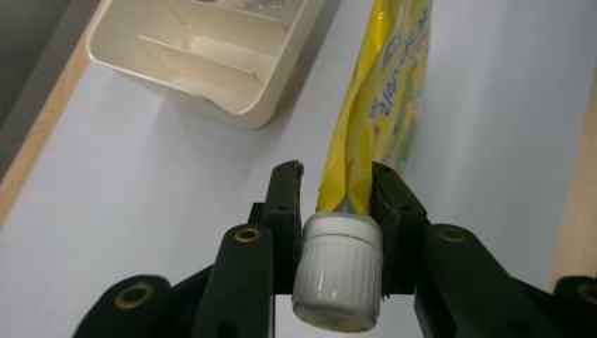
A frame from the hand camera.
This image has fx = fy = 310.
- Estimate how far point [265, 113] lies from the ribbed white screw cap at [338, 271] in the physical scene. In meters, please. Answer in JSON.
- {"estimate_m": 0.214}
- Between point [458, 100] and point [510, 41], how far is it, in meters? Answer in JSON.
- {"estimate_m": 0.070}
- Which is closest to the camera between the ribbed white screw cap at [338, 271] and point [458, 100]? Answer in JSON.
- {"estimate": "ribbed white screw cap at [338, 271]"}
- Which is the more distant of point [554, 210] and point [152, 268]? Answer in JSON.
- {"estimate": "point [152, 268]"}
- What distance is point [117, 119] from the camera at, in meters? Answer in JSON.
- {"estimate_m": 0.332}
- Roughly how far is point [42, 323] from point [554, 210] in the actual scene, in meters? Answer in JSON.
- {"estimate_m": 0.455}
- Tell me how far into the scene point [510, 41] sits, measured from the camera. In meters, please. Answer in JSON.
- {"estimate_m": 0.261}
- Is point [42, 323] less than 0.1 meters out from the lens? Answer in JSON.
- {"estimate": false}
